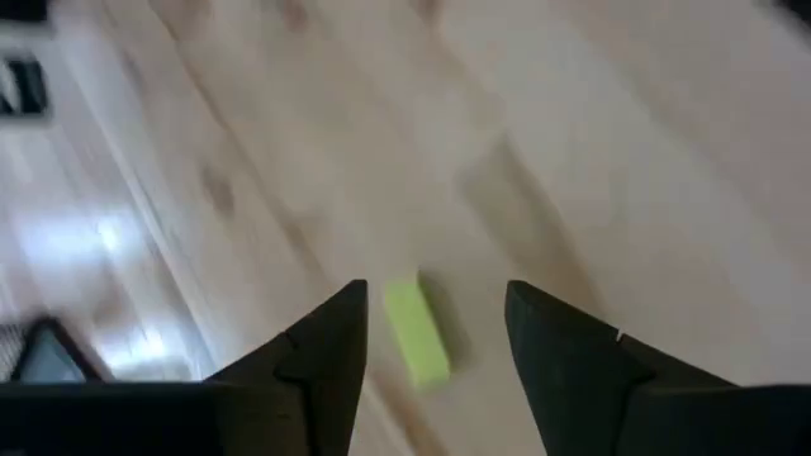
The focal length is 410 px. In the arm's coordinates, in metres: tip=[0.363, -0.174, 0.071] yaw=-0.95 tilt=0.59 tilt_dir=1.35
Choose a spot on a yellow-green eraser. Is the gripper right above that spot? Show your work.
Yellow-green eraser: pixel (409, 316)
Where the gripper would land: (507, 285)
Gap right in the picture ≈ -0.046 m
Gap up in the picture ≈ -0.015 m
Picture right, in the arm's axes = (cos(yaw), sin(yaw)) = (cos(-0.95), sin(-0.95)) = (0.582, -0.813)
Picture up, in the arm's axes = (-sin(yaw), cos(yaw)) = (0.813, 0.582)
Move = gap right · picture right + gap up · picture up = -0.046 · (0.582, -0.813) + (-0.015) · (0.813, 0.582) = (-0.039, 0.029) m
Target = tip + move = (0.363, -0.174) + (-0.039, 0.029) = (0.324, -0.145) m
Distance to move = √((-0.039)² + 0.029²) = 0.049 m
Lined up (within 0.02 m)? 0.049 ≥ 0.02, so no
